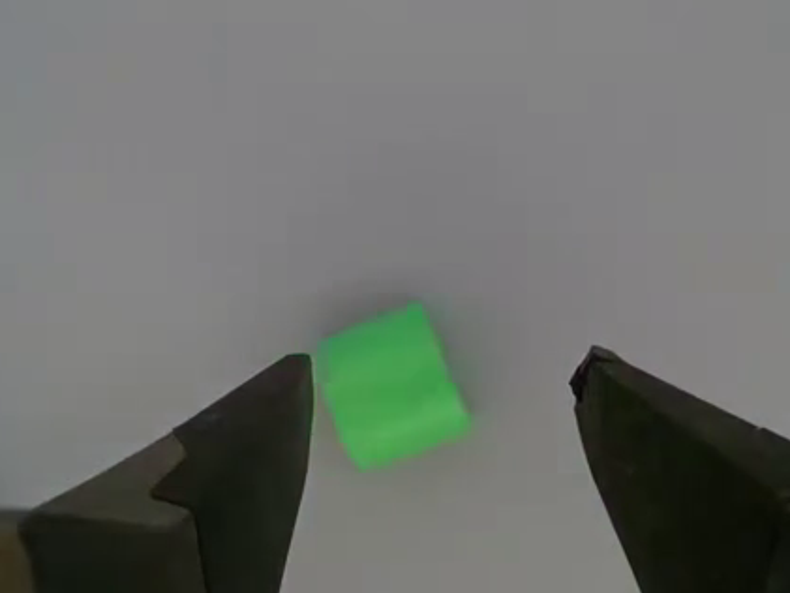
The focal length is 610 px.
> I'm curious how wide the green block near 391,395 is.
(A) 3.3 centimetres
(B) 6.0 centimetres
(A) 3.3 centimetres
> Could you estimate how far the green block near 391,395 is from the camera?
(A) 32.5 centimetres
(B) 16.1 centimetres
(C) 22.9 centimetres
(B) 16.1 centimetres
